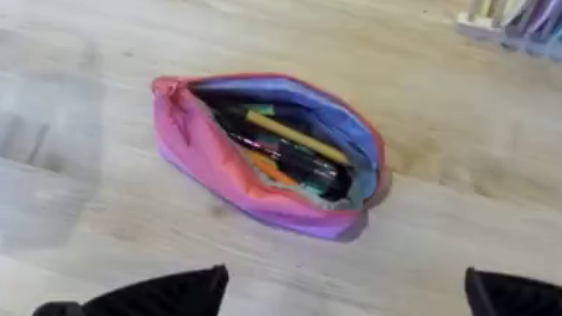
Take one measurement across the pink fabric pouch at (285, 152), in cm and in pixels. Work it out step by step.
Actual size: about 21.6 cm
Edges: (152, 91), (378, 196)
Apparent size = sqrt((378 - 152)^2 + (196 - 91)^2) = 249 px
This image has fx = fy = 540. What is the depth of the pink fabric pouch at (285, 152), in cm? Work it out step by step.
Depth = focal length * actual size / apparent size = 540 * 21.6 / 249 = 46.8 cm
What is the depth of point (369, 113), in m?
0.539
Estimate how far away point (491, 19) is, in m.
0.552
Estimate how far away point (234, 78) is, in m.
0.444
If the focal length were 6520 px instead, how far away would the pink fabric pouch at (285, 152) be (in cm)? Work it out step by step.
Depth = focal length * actual size / apparent size = 6520 * 21.6 / 249 = 565.6 cm
